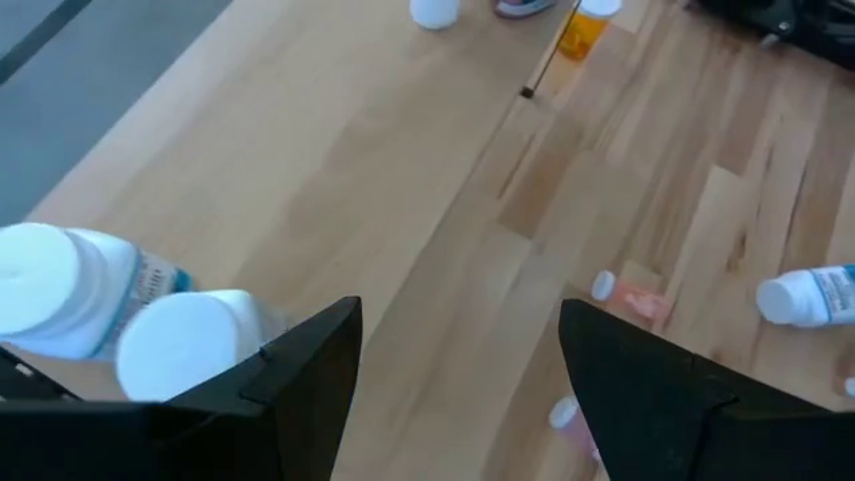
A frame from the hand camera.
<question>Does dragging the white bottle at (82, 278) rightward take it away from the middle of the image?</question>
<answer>no</answer>
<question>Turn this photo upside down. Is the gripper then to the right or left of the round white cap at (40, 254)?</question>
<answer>left</answer>
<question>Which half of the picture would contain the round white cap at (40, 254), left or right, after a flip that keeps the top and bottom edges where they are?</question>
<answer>right</answer>
